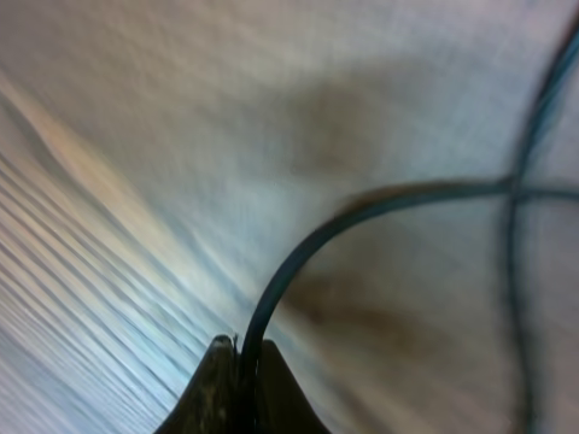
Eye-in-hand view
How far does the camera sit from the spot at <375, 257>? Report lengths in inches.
Its depth is about 4.4 inches.
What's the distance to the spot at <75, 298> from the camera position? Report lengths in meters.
It's roughly 0.123 meters from the lens.
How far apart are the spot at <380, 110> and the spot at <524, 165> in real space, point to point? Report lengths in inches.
roughly 1.5 inches
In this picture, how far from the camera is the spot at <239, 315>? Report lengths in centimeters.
I'd estimate 11.7 centimeters.
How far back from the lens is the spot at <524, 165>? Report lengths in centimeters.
About 10.4 centimeters.
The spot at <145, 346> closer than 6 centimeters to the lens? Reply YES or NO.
NO
